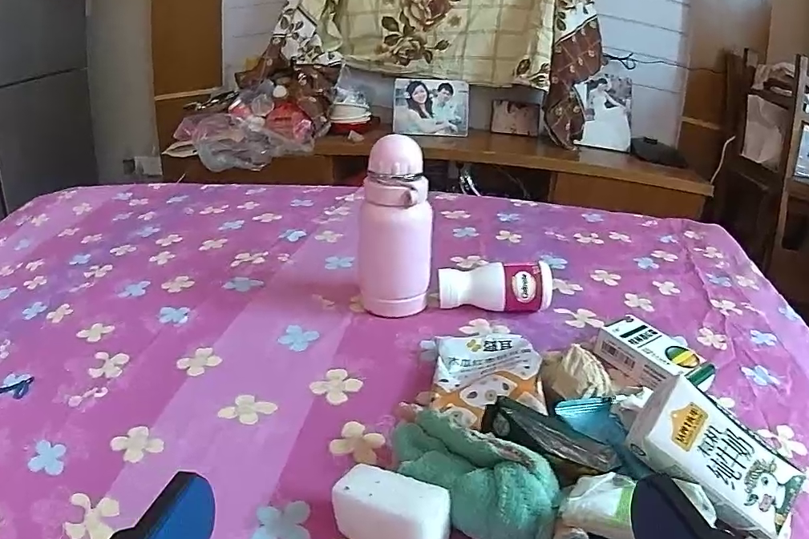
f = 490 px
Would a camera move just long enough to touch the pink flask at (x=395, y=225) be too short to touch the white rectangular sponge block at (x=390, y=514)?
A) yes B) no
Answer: B) no
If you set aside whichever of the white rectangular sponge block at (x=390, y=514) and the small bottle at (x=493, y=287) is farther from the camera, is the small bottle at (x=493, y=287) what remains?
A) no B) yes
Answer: A) no
